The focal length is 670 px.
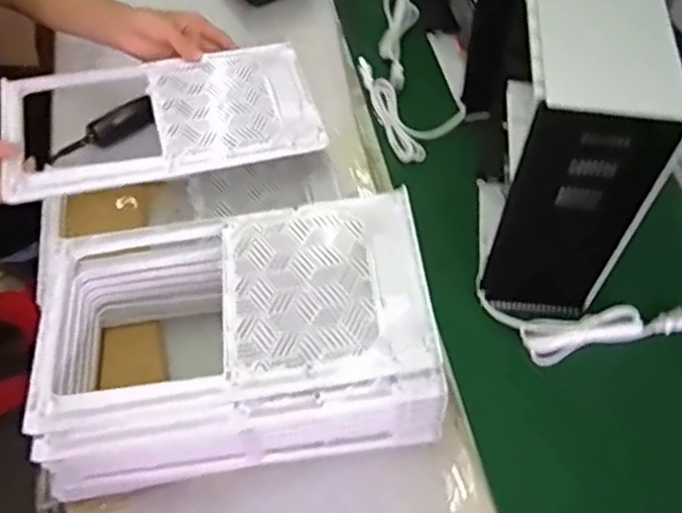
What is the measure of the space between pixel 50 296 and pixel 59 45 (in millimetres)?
601

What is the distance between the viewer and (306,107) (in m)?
0.851

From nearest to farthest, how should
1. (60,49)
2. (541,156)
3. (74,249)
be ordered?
(541,156)
(74,249)
(60,49)

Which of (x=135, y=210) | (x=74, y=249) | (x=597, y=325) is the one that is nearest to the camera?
(x=74, y=249)

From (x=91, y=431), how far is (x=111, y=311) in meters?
0.153

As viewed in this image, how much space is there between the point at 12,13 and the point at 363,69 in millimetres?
533

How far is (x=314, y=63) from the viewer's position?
106.0cm

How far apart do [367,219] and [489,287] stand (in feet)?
0.668

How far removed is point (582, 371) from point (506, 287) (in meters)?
0.287

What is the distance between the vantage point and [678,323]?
77.9 centimetres

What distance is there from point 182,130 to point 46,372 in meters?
0.331

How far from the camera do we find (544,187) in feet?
2.063

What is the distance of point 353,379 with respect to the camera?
598 millimetres

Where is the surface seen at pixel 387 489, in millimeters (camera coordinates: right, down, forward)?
(49, 236, 689)

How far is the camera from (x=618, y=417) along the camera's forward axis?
0.933 meters

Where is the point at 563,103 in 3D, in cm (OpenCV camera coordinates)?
(18.6, -12.8, 54.2)

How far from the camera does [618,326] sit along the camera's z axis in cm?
78.1

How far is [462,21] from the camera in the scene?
998 millimetres

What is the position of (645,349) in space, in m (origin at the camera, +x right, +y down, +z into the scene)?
(0.449, 0.138, 0.951)

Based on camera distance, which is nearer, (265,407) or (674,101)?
(674,101)

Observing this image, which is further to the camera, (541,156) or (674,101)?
(541,156)

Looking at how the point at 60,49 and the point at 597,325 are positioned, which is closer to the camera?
the point at 597,325

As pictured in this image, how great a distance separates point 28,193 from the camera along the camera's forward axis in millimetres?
772
